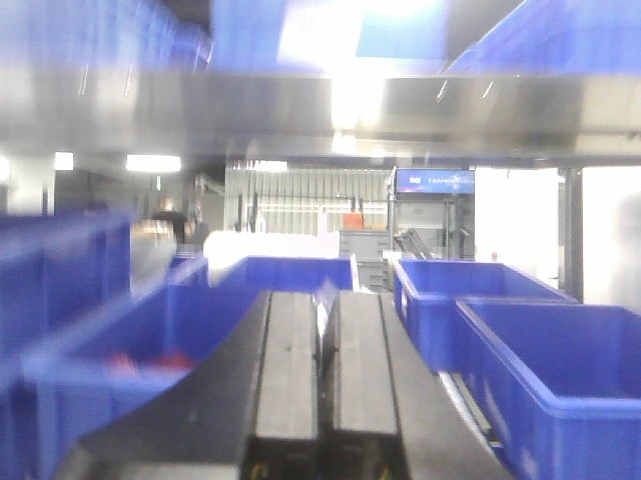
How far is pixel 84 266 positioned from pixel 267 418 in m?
0.85

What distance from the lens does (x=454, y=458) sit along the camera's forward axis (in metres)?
0.07

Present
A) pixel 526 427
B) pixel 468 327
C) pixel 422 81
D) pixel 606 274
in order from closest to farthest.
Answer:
pixel 422 81
pixel 526 427
pixel 468 327
pixel 606 274

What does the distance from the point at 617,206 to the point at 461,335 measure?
577 millimetres

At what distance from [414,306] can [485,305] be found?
0.480 feet

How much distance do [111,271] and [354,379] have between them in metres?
0.92

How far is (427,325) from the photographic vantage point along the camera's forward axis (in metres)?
1.06

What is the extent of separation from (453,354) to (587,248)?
53.3cm

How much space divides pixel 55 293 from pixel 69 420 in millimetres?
237

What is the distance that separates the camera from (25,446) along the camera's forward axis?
65.9cm

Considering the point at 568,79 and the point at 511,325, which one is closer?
the point at 568,79

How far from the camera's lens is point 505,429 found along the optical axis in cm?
74.7

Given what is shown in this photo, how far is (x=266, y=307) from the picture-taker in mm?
107

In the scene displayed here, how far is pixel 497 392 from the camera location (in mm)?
792

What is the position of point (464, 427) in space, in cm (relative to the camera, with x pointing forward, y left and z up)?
(7.4, -2.3, -3.1)

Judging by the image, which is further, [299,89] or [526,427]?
[526,427]

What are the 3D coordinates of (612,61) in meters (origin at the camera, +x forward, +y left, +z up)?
(0.550, -0.331, 0.171)

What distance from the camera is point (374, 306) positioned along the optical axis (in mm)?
107

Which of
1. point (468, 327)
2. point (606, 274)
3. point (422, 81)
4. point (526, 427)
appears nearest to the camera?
point (422, 81)

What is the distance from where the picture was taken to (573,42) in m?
0.55

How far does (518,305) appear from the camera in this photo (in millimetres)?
1010

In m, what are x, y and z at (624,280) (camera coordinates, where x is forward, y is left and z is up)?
(1.223, -0.765, -0.155)
